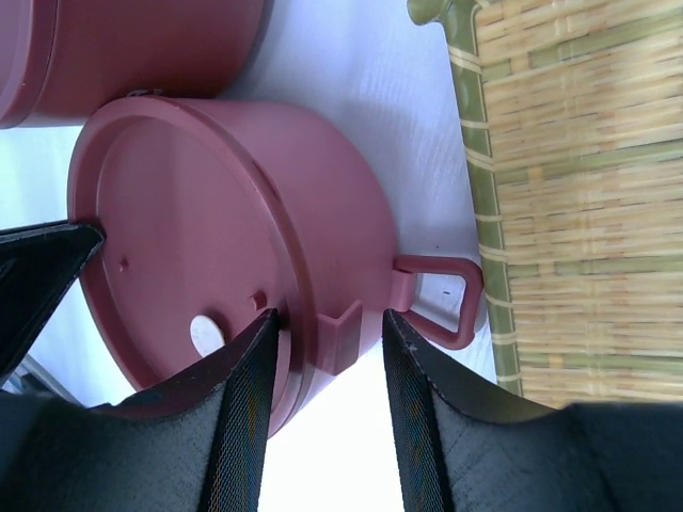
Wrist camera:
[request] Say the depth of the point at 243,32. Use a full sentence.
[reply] The point at 243,32 has a depth from the camera of 174 mm.
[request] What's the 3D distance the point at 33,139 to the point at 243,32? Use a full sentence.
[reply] The distance separating the point at 33,139 and the point at 243,32 is roughly 266 mm.
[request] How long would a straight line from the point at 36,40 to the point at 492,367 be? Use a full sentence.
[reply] The distance separating the point at 36,40 and the point at 492,367 is roughly 194 mm.
